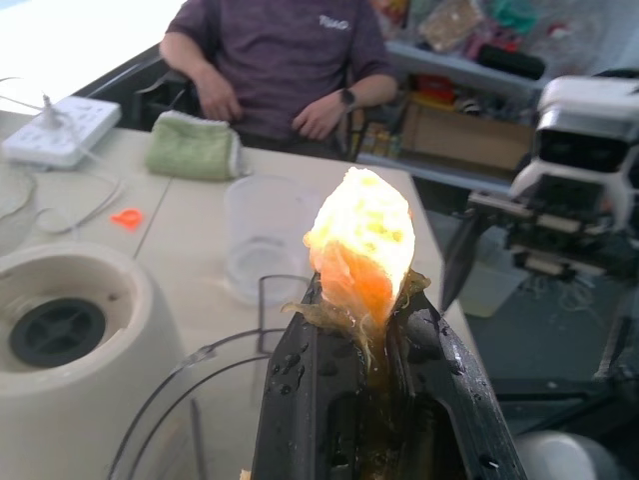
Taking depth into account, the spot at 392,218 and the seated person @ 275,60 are 962 mm apart.
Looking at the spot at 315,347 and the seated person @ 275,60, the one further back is the seated person @ 275,60.
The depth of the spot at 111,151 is 575 mm.
